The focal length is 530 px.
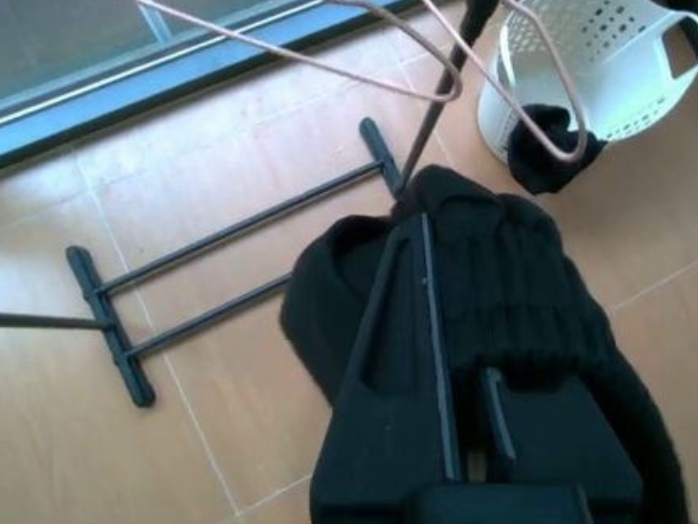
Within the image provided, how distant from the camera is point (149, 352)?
4.091 feet

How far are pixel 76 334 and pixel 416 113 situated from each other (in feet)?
3.172

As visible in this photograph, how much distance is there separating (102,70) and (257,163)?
403 mm

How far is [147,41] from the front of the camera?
1255 mm

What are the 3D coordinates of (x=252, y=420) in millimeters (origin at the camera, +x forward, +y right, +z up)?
(1225, -216, -359)

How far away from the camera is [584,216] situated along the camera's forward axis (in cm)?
132.6

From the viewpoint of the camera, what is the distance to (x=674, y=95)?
1039 millimetres

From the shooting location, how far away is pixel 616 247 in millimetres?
1315

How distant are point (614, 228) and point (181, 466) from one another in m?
1.205

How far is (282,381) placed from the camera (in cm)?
124.1

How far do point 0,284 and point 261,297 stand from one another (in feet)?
1.902

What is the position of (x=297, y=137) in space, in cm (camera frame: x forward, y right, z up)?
(133.3, -12.5, 31.1)

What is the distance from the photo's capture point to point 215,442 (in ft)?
3.987

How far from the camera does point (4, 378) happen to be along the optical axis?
123.1cm

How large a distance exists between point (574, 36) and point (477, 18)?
2.633 feet

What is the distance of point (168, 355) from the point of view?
4.092 ft

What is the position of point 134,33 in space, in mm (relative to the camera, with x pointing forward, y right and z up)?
(1200, -468, 505)

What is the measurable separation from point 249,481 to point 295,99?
0.918 metres
